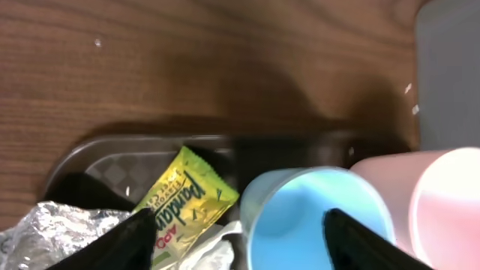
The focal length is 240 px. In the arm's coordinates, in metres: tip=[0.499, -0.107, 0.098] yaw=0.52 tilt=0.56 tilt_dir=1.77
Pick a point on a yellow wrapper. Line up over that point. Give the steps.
Yellow wrapper: at (187, 204)
Spot straight below the gripper: (218, 191)
Error right in the picture ≈ -0.020 m
Error up in the picture ≈ -0.009 m
Picture right, in the arm's axes = (cos(yaw), sin(yaw)) = (cos(0.52), sin(0.52)) = (0.868, 0.497)
Picture up, in the arm's axes = (-sin(yaw), cos(yaw)) = (-0.497, 0.868)
Move = error right * picture right + error up * picture up = -0.020 * (0.868, 0.497) + (-0.009) * (-0.497, 0.868) = (-0.013, -0.018) m
New position = tip + move = (0.499, -0.107) + (-0.013, -0.018) = (0.486, -0.125) m
Length of the move = sqrt((-0.013)^2 + (-0.018)^2) = 0.022 m
Lined up before the move (within 0.02 m)? 0.022 >= 0.02, so no
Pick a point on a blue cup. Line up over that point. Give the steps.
Blue cup: at (315, 220)
Spot straight below the gripper: (218, 191)
Error right in the picture ≈ 0.069 m
Error up in the picture ≈ -0.021 m
Picture right, in the arm's axes = (cos(yaw), sin(yaw)) = (cos(0.52), sin(0.52)) = (0.868, 0.497)
Picture up, in the arm's axes = (-sin(yaw), cos(yaw)) = (-0.497, 0.868)
Move = error right * picture right + error up * picture up = 0.069 * (0.868, 0.497) + (-0.021) * (-0.497, 0.868) = (0.070, 0.016) m
New position = tip + move = (0.499, -0.107) + (0.070, 0.016) = (0.569, -0.091) m
Length of the move = sqrt(0.070^2 + 0.016^2) = 0.072 m
Lined up before the move (within 0.02 m)? 0.072 >= 0.02, so no
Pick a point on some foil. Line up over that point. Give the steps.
Foil: at (61, 232)
Spot straight below the gripper: (218, 191)
Error right in the picture ≈ -0.098 m
Error up in the picture ≈ -0.024 m
Picture right, in the arm's axes = (cos(yaw), sin(yaw)) = (cos(0.52), sin(0.52)) = (0.868, 0.497)
Picture up, in the arm's axes = (-sin(yaw), cos(yaw)) = (-0.497, 0.868)
Move = error right * picture right + error up * picture up = -0.098 * (0.868, 0.497) + (-0.024) * (-0.497, 0.868) = (-0.073, -0.070) m
New position = tip + move = (0.499, -0.107) + (-0.073, -0.070) = (0.426, -0.177) m
Length of the move = sqrt((-0.073)^2 + (-0.070)^2) = 0.101 m
Lined up before the move (within 0.02 m)? 0.101 >= 0.02, so no
